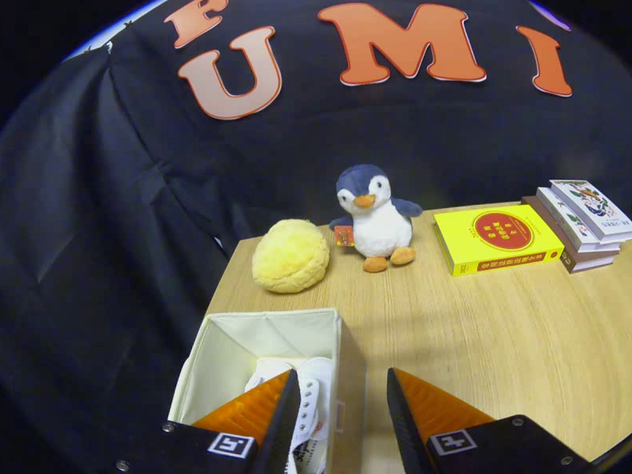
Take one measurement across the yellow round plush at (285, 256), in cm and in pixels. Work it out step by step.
Physical size ≈ 15.2 cm
Opposite edges: (252, 256), (329, 256)
Apparent size = 329 - 252 = 77 px
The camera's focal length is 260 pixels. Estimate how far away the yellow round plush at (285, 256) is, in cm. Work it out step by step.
Distance = focal length * physical size / apparent size = 260 * 15.2 / 77 = 51.3 cm
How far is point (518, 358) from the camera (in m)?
0.315
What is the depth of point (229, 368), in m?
0.339
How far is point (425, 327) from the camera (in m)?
0.411
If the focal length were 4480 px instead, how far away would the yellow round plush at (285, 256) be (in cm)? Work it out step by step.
Distance = focal length * physical size / apparent size = 4480 * 15.2 / 77 = 884.4 cm
